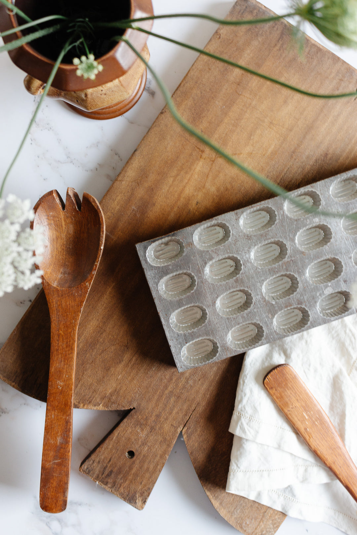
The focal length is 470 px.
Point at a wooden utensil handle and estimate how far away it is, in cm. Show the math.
Position in the image: (59, 410)
Opposite edges: (52, 511), (63, 299)
Apparent size = sqrt((63 - 52)**2 + (511 - 299)**2) = 212 px
Actual size ~ 18.6 cm
Depth = focal length * actual size / apparent size = 470 * 18.6 / 212 = 41.2 cm
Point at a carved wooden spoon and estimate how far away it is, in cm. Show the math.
Position in the image: (65, 311)
Opposite edges: (52, 511), (71, 188)
Apparent size = sqrt((71 - 52)**2 + (511 - 188)**2) = 324 px
Actual size ~ 28.4 cm
Depth = focal length * actual size / apparent size = 470 * 28.4 / 324 = 41.2 cm
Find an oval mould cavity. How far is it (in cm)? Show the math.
Position in the image: (211, 236)
Opposite edges: (193, 242), (229, 229)
Apparent size = sqrt((229 - 193)**2 + (242 - 229)**2) = 38 px
Actual size ~ 3.6 cm
Depth = focal length * actual size / apparent size = 470 * 3.6 / 38 = 44.5 cm
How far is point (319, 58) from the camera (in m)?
0.439
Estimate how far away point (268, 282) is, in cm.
44.1
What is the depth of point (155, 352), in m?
0.442
